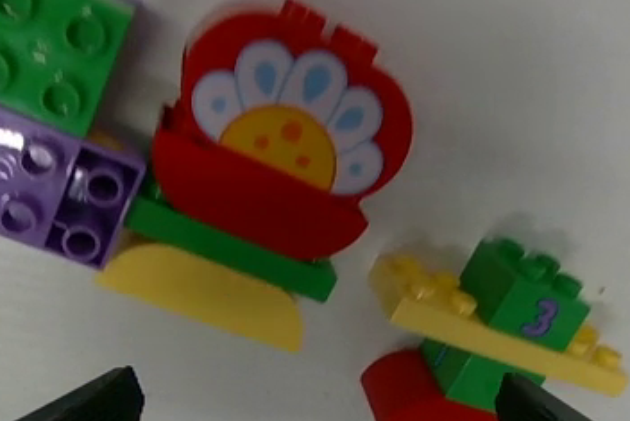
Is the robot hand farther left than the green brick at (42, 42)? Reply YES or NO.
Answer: NO.
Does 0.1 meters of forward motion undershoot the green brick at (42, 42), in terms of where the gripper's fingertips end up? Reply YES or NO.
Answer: NO.
